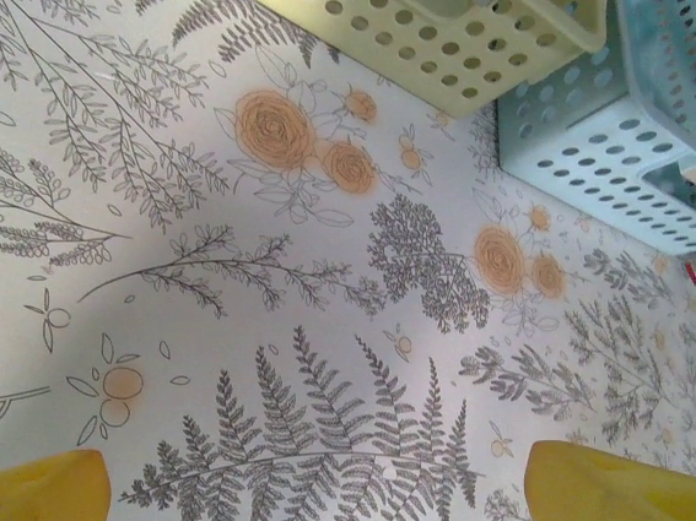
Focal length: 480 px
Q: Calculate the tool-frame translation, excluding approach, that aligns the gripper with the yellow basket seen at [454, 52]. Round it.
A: 7 cm right / 8 cm up
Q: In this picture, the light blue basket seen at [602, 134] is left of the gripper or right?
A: right
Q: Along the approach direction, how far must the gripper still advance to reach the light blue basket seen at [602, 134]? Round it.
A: 19 cm
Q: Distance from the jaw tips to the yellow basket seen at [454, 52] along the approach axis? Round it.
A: 20 cm
